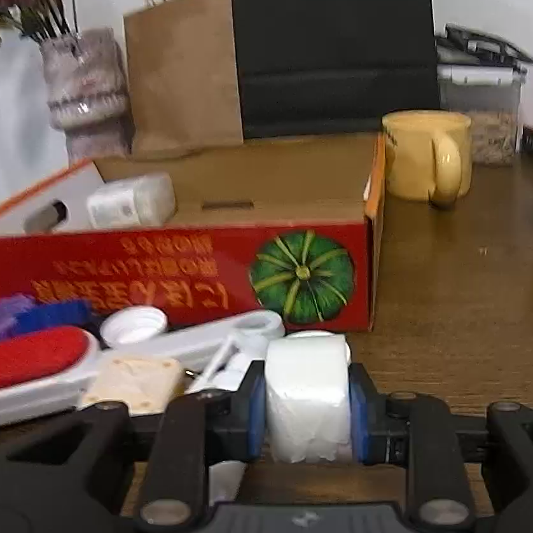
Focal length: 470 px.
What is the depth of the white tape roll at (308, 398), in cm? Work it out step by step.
True size ~ 2.0 cm
Edges: (267, 398), (349, 397)
Size in the image = sqrt((349 - 267)**2 + (398 - 397)**2) = 82 px
Depth = focal length * true size / size in the image = 470 * 2.0 / 82 = 11.5 cm
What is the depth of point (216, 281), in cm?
27.3
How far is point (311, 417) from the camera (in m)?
0.11
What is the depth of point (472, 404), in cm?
21.2
